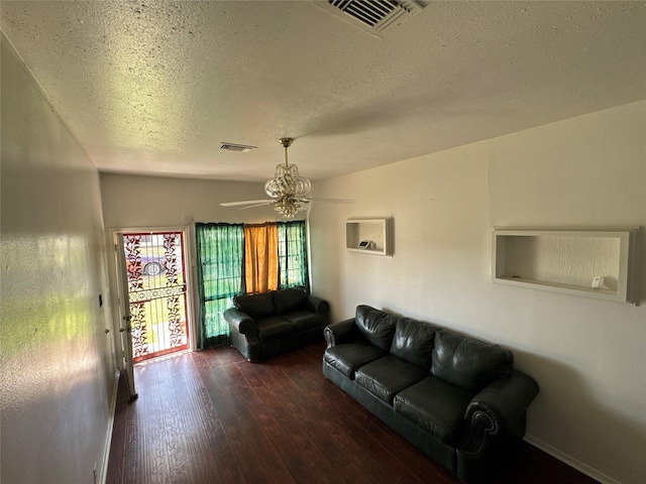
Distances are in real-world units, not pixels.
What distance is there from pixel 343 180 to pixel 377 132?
2.16 meters

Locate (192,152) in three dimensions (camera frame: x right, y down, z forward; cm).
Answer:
(-130, -89, 284)

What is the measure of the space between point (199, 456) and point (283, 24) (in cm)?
318

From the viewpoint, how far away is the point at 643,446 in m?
1.96

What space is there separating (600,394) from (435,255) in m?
1.68

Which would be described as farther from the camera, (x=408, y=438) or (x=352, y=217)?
(x=352, y=217)

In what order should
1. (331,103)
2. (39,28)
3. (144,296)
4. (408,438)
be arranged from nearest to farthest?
(39,28), (331,103), (408,438), (144,296)

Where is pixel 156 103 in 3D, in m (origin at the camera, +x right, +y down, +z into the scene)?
(-0.98, -0.82, 1.69)

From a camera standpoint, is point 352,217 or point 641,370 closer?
point 641,370

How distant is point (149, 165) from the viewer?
3.40 meters

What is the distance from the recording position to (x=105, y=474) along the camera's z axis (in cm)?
230

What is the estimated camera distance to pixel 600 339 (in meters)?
2.11

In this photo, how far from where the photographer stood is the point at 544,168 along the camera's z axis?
7.64 ft

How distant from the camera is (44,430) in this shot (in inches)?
46.1

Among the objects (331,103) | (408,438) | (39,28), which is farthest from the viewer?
(408,438)

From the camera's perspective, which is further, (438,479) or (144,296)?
(144,296)

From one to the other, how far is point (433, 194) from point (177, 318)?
4.17 meters

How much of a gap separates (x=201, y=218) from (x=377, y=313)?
3.03 meters

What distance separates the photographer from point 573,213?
2195 millimetres

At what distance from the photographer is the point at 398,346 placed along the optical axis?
10.8ft

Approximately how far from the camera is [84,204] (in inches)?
95.0

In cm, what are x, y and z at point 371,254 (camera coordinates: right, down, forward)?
(70, 18, 410)

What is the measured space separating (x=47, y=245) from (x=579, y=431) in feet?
12.3
